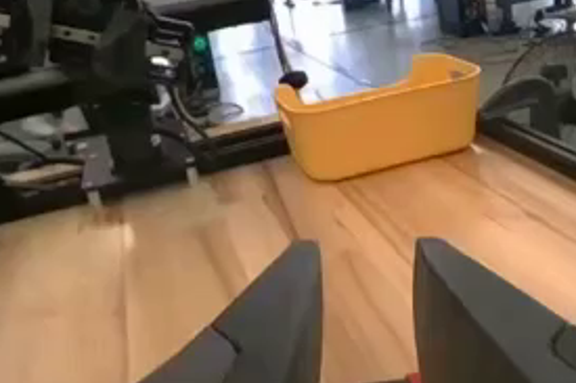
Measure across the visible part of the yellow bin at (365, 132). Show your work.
Actual size ≈ 19.2 cm
Edge pixels: (287, 138), (477, 94)
Size in pixels = sqrt((477 - 287)^2 + (138 - 94)^2) = 195 px
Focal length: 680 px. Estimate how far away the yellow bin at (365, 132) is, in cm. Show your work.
Distance from the camera = focal length * actual size / size in pixels = 680 * 19.2 / 195 = 67.0 cm
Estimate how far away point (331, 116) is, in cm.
63.7
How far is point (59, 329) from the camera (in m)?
0.485
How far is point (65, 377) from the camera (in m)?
0.427
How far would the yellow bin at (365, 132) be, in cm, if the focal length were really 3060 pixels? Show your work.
Distance from the camera = focal length * actual size / size in pixels = 3060 * 19.2 / 195 = 301.3 cm
